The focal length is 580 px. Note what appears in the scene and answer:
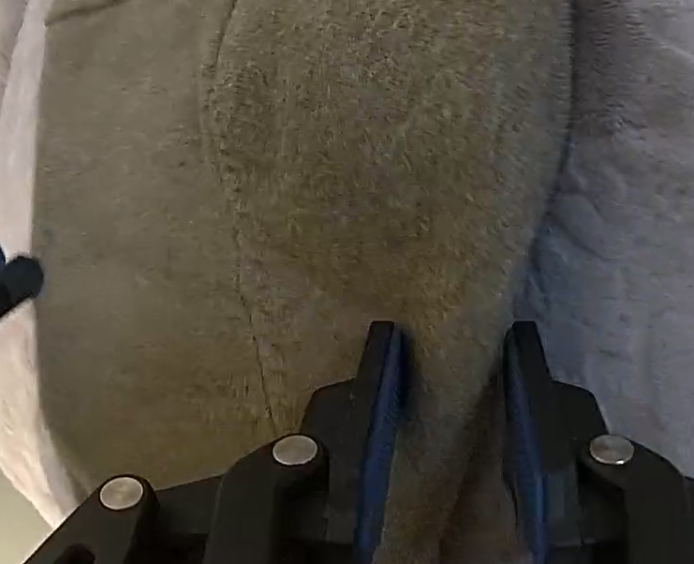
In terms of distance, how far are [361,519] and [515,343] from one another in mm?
53

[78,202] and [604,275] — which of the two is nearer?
[604,275]

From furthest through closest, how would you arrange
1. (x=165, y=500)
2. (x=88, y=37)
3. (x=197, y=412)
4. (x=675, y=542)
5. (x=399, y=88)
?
(x=88, y=37), (x=197, y=412), (x=399, y=88), (x=165, y=500), (x=675, y=542)

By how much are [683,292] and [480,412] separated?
2.05 inches

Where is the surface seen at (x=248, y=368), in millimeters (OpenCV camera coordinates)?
(-28, 24, 158)

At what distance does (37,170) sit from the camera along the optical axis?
0.837ft

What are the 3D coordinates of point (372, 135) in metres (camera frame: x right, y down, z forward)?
(0.005, -0.033, 0.130)

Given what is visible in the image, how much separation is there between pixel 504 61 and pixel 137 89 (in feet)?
0.500

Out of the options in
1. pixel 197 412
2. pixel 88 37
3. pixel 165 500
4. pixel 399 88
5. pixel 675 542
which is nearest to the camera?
pixel 675 542

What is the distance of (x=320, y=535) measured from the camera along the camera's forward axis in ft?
0.249

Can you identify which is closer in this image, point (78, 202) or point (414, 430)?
point (414, 430)

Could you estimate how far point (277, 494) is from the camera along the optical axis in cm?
7.9

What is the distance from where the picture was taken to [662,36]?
0.100 m

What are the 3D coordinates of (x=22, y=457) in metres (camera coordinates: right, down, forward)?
(-0.279, 0.155, 0.417)

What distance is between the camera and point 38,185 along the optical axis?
252 mm

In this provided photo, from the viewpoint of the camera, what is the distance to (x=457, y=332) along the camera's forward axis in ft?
0.401

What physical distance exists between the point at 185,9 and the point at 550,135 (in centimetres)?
14.7

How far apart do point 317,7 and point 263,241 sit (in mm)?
64

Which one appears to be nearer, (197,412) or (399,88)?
(399,88)

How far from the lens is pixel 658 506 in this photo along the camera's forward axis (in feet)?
0.218

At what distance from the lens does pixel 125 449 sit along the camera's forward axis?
18.7 centimetres

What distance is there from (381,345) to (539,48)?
0.071 metres

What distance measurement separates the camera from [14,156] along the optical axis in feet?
1.326
